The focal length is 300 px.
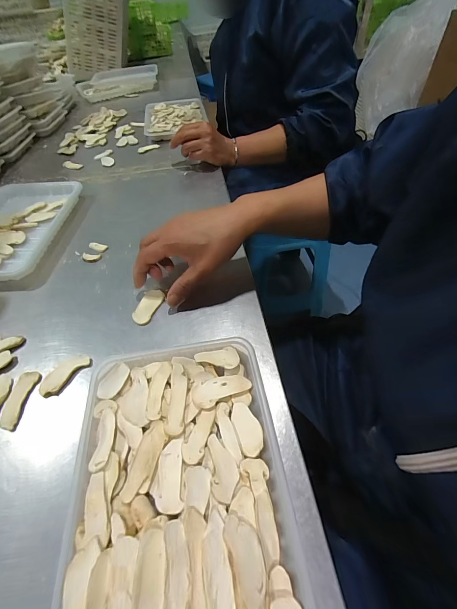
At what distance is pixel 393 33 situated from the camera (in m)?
1.156

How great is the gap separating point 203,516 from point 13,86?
95.0 centimetres

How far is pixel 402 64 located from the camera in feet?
3.763

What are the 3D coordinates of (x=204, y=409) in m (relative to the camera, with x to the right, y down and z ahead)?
(-0.023, 0.090, 0.283)

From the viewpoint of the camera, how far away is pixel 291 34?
483 millimetres

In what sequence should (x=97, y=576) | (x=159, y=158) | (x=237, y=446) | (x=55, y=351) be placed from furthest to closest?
1. (x=159, y=158)
2. (x=55, y=351)
3. (x=237, y=446)
4. (x=97, y=576)

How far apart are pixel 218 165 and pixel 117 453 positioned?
20.50 inches

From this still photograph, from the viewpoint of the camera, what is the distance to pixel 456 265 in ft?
0.628

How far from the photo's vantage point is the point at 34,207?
482 mm

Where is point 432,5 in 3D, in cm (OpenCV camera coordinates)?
(82.6, -121.3, 106.0)

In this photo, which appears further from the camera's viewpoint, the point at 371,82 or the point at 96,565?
the point at 371,82

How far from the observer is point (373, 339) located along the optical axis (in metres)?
0.256

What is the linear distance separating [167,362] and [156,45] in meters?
1.739

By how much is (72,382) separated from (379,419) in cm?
29.2

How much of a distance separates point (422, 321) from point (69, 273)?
0.418 metres

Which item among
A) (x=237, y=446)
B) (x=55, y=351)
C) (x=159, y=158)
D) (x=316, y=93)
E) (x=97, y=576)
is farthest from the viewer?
(x=159, y=158)

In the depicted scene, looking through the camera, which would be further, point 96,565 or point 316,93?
point 316,93

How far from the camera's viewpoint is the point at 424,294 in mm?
208

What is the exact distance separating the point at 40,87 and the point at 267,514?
1.055m

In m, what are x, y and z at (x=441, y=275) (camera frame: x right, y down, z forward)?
(0.138, -0.022, 0.199)

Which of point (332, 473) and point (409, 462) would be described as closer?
point (409, 462)

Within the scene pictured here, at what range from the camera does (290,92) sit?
21.05 inches

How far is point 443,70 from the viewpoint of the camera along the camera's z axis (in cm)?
102.9
